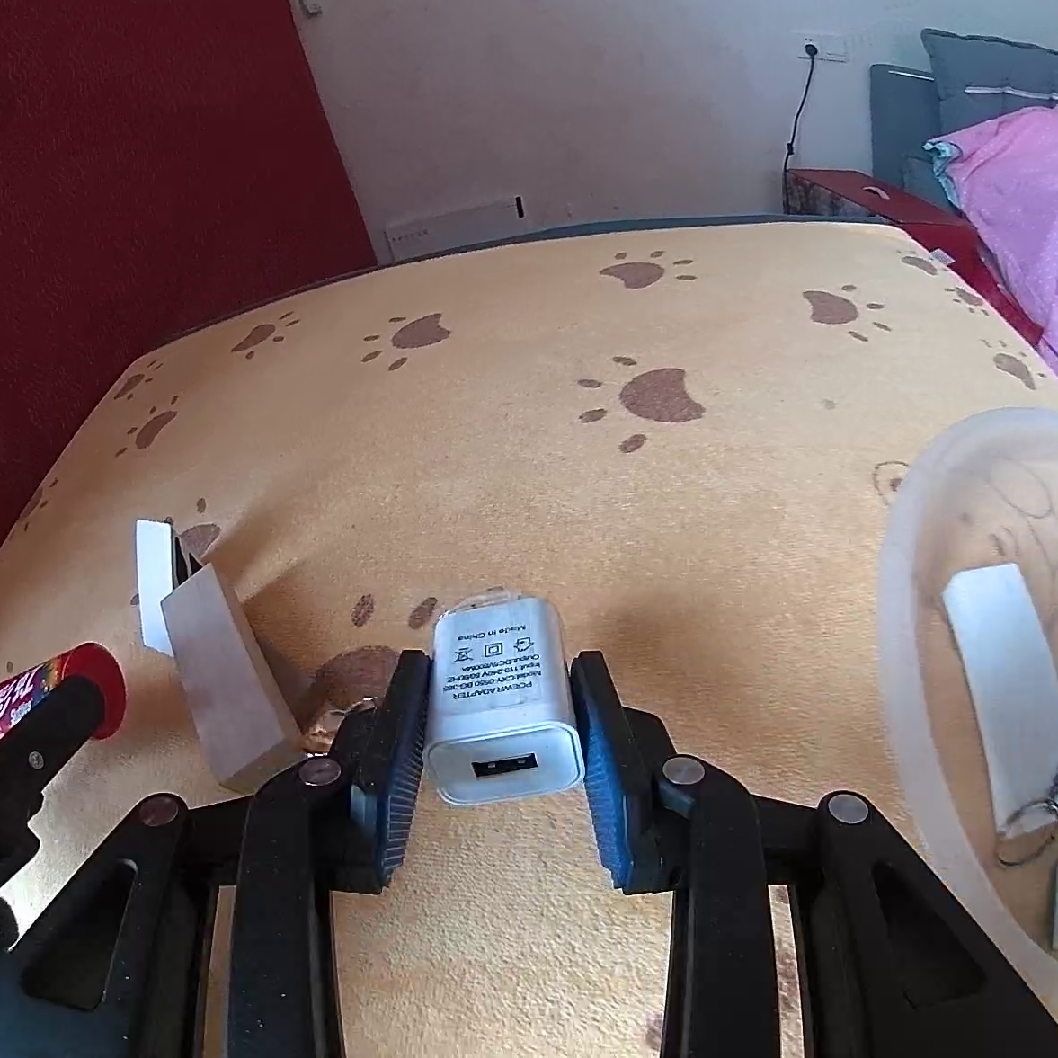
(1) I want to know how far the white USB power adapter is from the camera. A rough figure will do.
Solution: approx. 4 in
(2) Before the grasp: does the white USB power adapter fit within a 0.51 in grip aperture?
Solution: no
